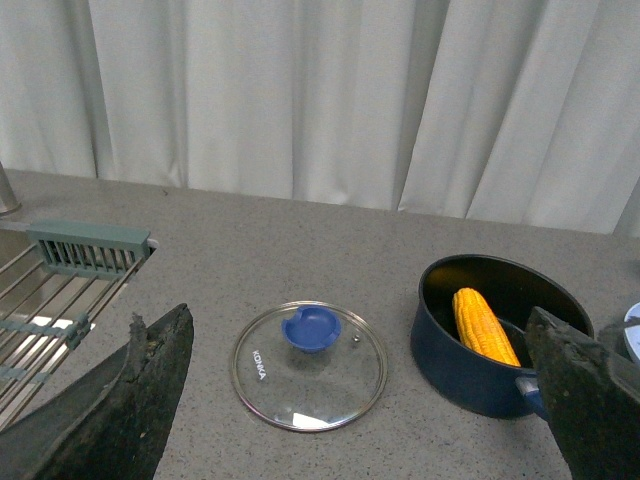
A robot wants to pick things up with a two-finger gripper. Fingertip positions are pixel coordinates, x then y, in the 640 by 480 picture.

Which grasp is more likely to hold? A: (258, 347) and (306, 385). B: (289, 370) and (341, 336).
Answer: B

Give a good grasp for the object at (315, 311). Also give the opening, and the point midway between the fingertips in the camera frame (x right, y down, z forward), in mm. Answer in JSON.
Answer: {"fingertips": [[271, 343], [348, 348]], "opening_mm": 82, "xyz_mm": [-10, 106, 425]}

